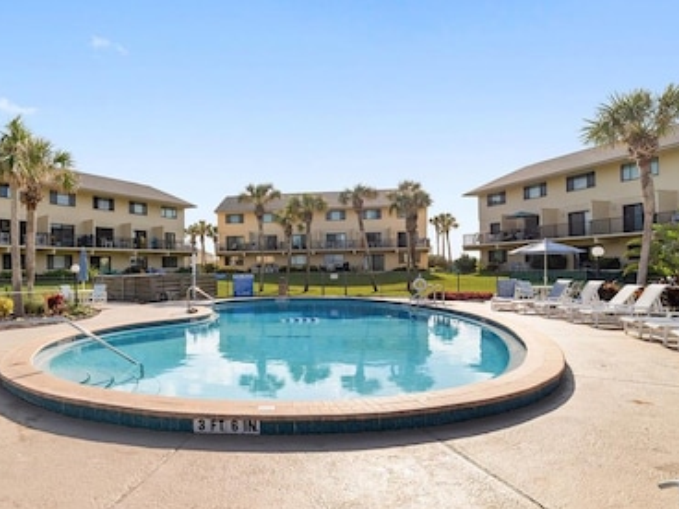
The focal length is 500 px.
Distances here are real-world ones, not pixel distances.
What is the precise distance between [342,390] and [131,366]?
4.49 m

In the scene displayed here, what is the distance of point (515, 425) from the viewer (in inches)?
232

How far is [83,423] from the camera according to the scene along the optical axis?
5244 mm

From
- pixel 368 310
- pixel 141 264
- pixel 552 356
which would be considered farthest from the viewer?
pixel 141 264

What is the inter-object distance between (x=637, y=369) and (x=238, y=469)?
7.42m

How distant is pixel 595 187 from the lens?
126ft

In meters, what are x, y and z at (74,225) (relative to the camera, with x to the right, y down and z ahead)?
(-21.14, -2.27, 36.87)

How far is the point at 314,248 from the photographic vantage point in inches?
2115

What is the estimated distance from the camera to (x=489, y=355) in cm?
1232

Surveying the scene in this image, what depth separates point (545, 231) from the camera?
40.4 meters

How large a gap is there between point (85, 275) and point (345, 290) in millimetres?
16619

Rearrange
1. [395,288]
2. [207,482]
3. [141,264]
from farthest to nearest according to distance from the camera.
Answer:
[141,264] → [395,288] → [207,482]

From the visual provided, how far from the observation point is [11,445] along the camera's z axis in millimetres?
4434

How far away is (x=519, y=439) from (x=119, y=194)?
40.7 m

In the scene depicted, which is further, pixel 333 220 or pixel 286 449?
pixel 333 220

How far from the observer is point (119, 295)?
2317cm

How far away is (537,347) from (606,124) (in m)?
16.5

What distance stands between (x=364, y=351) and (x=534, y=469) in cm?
822

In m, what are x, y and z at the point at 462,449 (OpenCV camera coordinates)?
(1.12, 1.89, 5.07)

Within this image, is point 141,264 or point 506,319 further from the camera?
point 141,264

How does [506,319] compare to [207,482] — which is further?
[506,319]

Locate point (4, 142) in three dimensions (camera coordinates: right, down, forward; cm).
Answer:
(-1212, -405, 1638)

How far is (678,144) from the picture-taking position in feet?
106
